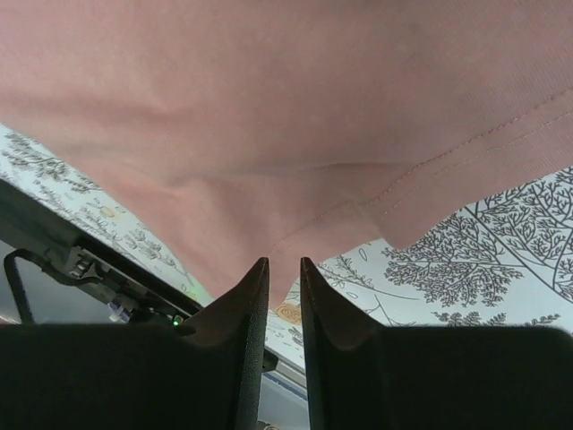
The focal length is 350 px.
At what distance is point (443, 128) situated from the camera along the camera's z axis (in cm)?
11.3

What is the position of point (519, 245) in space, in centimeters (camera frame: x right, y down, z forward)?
(9.2, 1.1, 13.7)

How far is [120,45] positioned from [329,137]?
83 mm

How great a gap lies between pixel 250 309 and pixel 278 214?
3.28 inches

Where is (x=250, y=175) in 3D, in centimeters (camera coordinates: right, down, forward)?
(-1.6, -1.9, 15.2)

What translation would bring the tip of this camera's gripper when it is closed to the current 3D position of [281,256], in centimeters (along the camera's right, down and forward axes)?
(-0.1, 0.1, 3.9)

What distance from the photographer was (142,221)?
0.20 meters

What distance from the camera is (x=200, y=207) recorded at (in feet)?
0.57

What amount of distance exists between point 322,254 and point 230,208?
52mm

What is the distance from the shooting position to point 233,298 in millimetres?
98

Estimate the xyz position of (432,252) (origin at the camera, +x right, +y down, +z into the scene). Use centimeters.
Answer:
(6.5, 1.5, 15.5)

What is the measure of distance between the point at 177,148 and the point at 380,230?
9.3 centimetres

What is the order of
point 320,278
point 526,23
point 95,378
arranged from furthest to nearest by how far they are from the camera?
point 320,278 → point 526,23 → point 95,378

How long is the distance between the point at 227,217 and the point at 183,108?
0.06 meters

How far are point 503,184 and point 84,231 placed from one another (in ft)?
0.86

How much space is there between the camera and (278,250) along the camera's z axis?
0.610 ft

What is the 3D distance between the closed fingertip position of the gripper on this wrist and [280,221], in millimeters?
29

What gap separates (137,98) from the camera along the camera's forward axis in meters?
0.14

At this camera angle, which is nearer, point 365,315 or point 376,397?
point 376,397

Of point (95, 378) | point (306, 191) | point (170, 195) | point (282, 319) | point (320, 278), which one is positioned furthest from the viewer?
point (282, 319)

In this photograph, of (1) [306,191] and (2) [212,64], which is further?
(1) [306,191]

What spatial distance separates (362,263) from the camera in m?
0.18

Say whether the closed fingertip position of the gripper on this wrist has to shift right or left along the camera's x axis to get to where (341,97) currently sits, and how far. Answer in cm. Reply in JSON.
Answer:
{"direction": "right", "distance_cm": 1.9}

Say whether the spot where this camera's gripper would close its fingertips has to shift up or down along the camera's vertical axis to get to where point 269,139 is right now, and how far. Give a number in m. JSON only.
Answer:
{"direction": "up", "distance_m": 0.050}

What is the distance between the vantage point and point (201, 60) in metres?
0.12

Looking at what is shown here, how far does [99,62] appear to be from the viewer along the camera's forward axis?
0.440ft

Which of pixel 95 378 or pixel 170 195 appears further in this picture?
pixel 170 195
